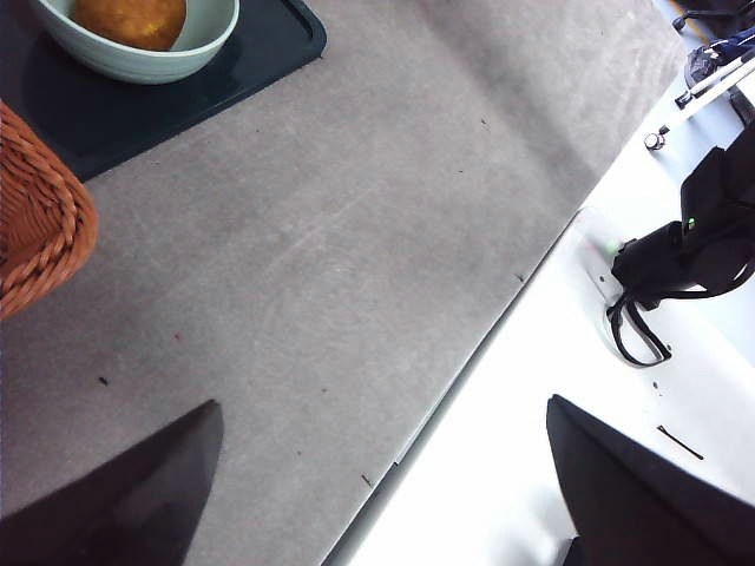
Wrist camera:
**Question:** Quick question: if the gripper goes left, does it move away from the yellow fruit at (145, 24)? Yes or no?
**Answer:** No.

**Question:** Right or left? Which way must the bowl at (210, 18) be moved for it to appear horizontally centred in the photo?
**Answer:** Right.

